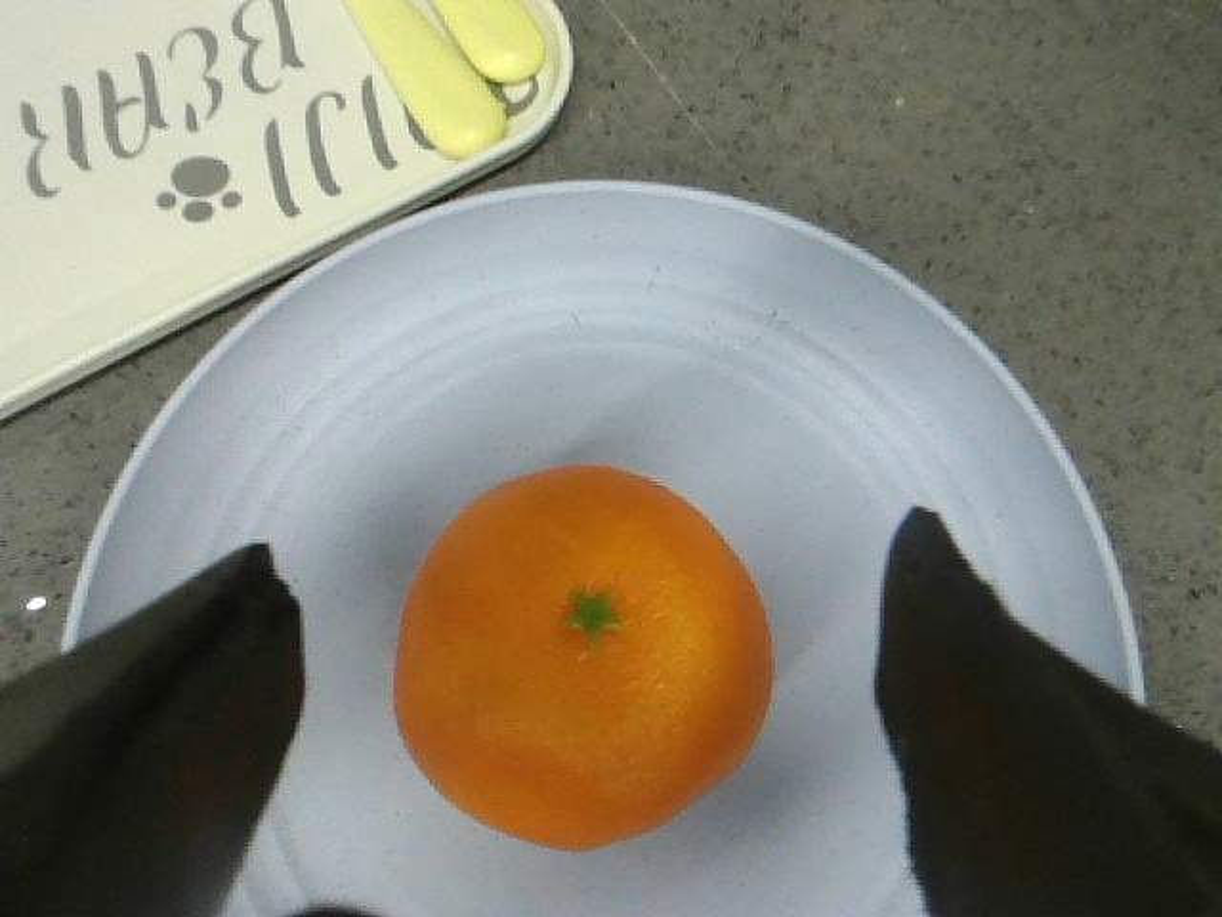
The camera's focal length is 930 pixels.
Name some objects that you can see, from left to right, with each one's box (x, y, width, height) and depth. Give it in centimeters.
cream plastic tray: [0, 0, 573, 418], 25.2 cm
white plate: [67, 183, 1075, 734], 24.3 cm
yellow plastic handle: [348, 0, 160, 159], 25.7 cm

